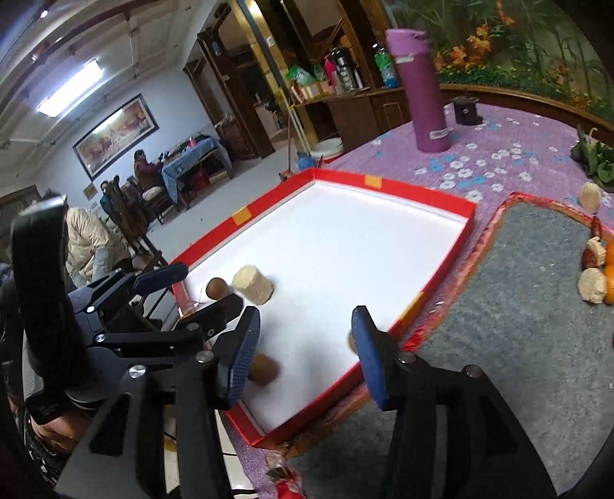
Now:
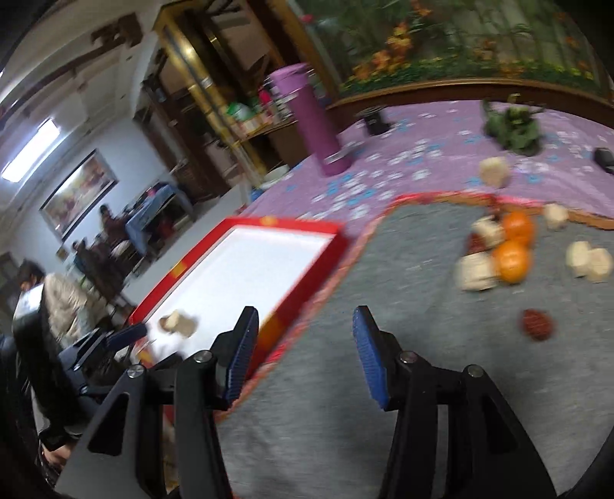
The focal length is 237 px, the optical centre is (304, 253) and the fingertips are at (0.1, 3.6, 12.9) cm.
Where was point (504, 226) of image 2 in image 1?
[607, 250]
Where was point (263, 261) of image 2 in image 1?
[366, 224]
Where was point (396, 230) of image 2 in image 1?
[520, 226]
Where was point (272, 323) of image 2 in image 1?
[417, 303]
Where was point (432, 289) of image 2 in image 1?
[561, 293]
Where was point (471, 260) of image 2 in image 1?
[595, 274]
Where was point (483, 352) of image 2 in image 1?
[593, 361]
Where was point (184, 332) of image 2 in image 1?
[260, 296]
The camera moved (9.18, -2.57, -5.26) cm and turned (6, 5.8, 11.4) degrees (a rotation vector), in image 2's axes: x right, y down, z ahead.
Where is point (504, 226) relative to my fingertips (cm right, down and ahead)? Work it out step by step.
In image 1: (607, 250)
Lens distortion: too large to triangulate
Depth by eye ≈ 14.6 cm
Right of the camera ≈ 17.0 cm
Down from the camera ≈ -2.2 cm
Offset = (right, down, depth) − fingertips = (17.0, -2.2, 14.6) − (0.1, 3.6, 12.9) = (16.9, -5.8, 1.7) cm
Between the fingers? no
